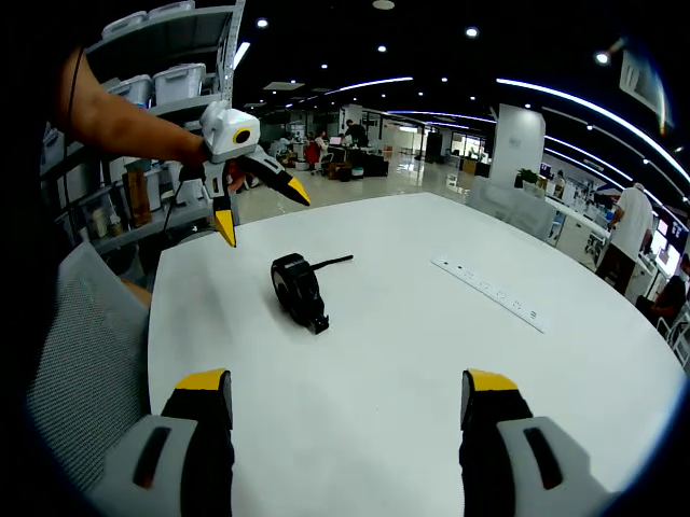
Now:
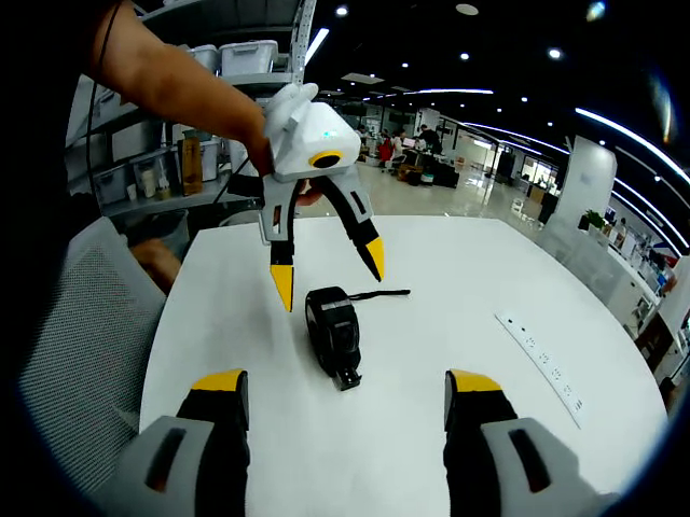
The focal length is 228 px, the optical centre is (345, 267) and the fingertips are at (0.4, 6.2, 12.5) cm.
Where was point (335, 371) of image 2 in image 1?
[307, 320]
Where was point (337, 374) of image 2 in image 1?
[310, 322]
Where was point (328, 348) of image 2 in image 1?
[297, 299]
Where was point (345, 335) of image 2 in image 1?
[308, 283]
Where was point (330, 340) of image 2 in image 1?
[297, 292]
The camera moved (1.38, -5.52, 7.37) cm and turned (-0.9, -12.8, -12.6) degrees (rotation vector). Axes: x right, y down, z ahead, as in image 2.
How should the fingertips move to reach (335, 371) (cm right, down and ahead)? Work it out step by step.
Match in image 1: (307, 320)
Lens distortion: too large to triangulate
Depth ≈ 23.2 cm
Right of the camera ≈ -1.1 cm
Down from the camera ≈ 11.4 cm
From the fingertips = (right, down, depth) − fingertips = (-1.1, 11.4, 23.2) − (0.4, 6.2, 12.5) = (-1.5, 5.2, 10.7) cm
Between the fingers? no
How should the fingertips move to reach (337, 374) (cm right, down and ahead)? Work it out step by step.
Match in image 1: (310, 322)
Lens distortion: too large to triangulate
Depth ≈ 23.0 cm
Right of the camera ≈ -0.8 cm
Down from the camera ≈ 11.7 cm
From the fingertips = (right, down, depth) − fingertips = (-0.8, 11.7, 23.0) − (0.4, 6.2, 12.5) = (-1.2, 5.5, 10.5) cm
Between the fingers? no
